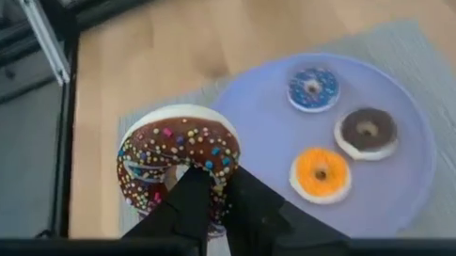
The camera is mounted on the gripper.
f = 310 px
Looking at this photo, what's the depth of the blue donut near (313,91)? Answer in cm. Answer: 31.1 centimeters or so.
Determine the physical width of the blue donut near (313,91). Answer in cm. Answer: Roughly 4.9 centimeters.
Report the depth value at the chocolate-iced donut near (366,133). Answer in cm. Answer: 27.4 centimeters or so.
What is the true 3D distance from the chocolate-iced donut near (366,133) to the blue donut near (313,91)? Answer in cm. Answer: Estimated: 6.5 centimeters.
